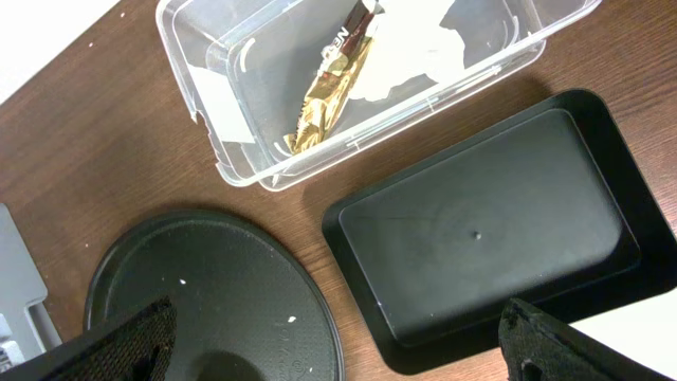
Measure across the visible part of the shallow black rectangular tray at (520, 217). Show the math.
Actual size ≈ 27.6 cm
Opposite edges: (361, 313), (643, 178)
Apparent size = √((643 - 361)² + (313 - 178)²) = 313 px
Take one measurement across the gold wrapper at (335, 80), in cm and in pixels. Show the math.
Actual size ≈ 3.6 cm
Opposite edges: (318, 73), (351, 88)
Apparent size = √((351 - 318)² + (88 - 73)²) = 36 px
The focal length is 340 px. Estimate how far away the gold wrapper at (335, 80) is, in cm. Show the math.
Depth = focal length × actual size / apparent size = 340 × 3.6 / 36 = 34.0 cm
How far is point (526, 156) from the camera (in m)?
0.330
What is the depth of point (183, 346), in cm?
44.2
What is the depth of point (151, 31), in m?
0.430
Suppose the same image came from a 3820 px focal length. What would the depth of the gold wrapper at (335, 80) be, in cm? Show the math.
Depth = focal length × actual size / apparent size = 3820 × 3.6 / 36 = 382.0 cm
